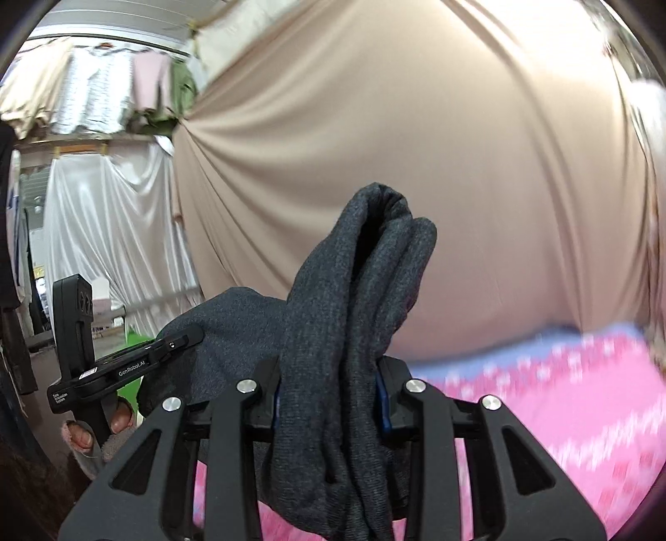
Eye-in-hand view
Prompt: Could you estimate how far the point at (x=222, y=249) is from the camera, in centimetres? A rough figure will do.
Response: 83 cm from the camera.

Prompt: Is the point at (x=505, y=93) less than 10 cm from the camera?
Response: No

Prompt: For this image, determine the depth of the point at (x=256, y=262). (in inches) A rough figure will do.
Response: Estimated at 30 in.

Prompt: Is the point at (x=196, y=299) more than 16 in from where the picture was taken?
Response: Yes

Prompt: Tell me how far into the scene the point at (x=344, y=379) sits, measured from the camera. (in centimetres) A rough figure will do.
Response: I'd say 9 cm.

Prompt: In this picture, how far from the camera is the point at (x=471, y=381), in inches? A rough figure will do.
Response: I'd say 21 in.

